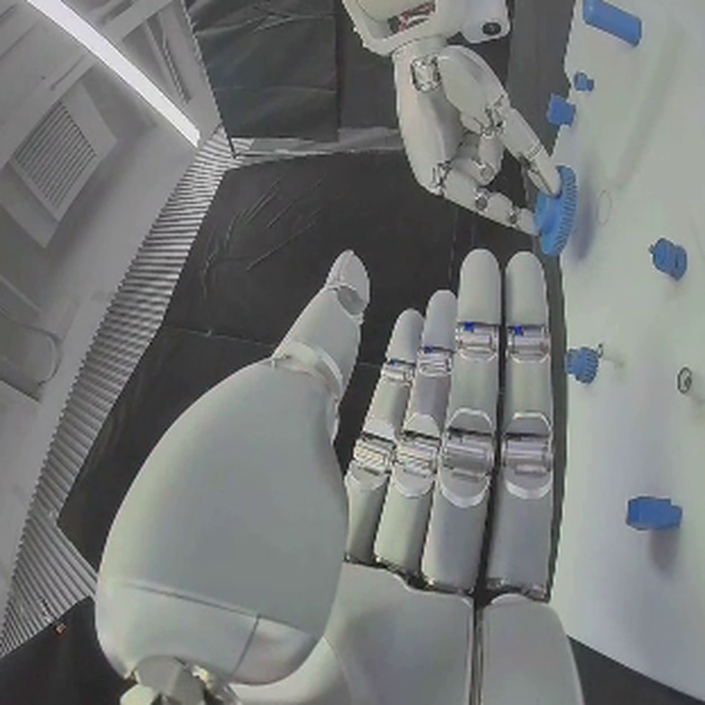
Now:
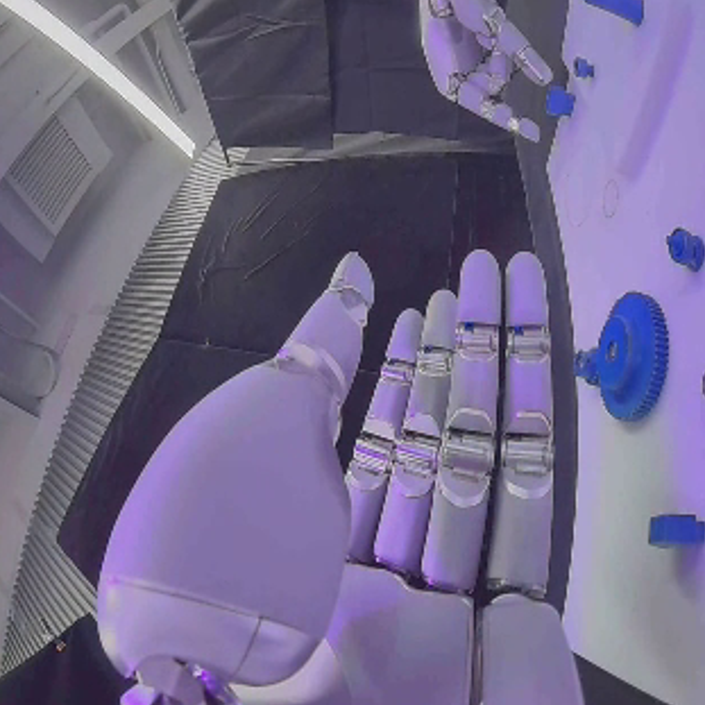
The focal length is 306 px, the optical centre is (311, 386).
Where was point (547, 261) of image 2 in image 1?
[546, 262]
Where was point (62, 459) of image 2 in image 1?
[63, 443]
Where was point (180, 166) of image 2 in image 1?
[184, 155]
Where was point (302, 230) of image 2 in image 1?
[306, 222]
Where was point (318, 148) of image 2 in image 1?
[323, 141]
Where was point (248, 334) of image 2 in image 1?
[250, 324]
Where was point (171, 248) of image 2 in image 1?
[174, 236]
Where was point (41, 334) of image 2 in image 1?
[44, 319]
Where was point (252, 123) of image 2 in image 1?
[258, 114]
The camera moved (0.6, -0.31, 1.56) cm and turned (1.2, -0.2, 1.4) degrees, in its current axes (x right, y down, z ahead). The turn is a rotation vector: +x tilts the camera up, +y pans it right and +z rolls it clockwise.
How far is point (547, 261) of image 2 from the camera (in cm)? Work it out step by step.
In image 1: (546, 262)
Lens distortion: too large to triangulate
Estimated depth ≈ 27.2 cm
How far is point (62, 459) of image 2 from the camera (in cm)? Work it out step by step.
In image 1: (63, 443)
Lens distortion: too large to triangulate
Estimated depth ≈ 119.3 cm
